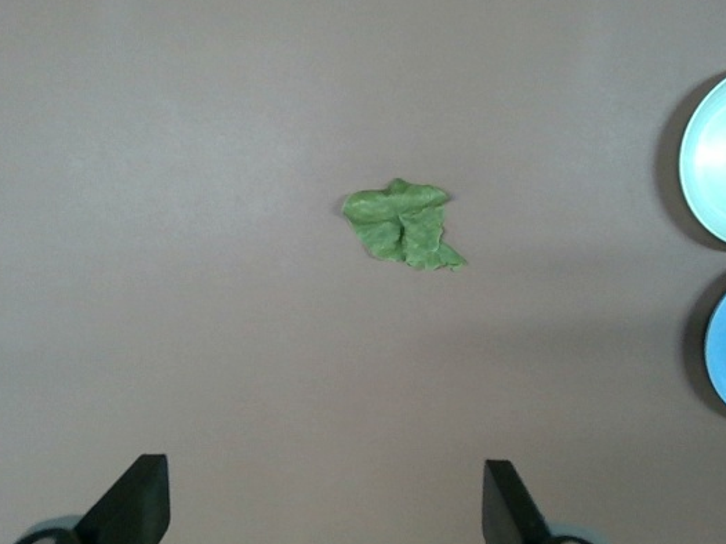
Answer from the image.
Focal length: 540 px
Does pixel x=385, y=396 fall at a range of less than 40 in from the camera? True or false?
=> true
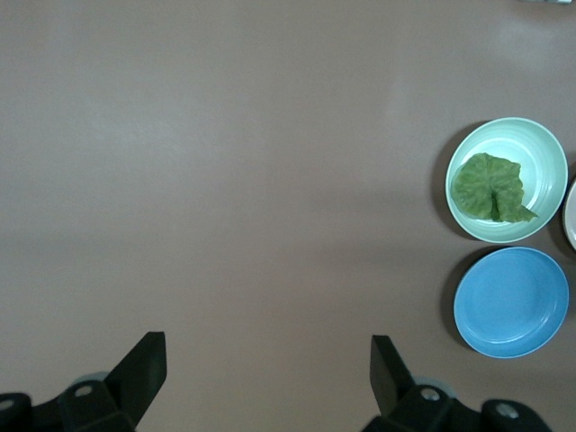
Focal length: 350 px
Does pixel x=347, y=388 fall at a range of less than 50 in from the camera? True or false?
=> true
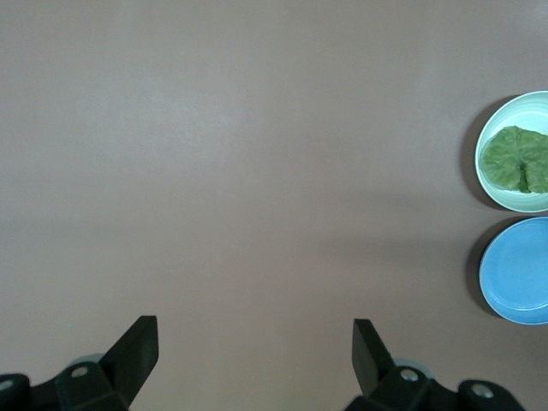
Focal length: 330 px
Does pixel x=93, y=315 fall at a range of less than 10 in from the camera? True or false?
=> false
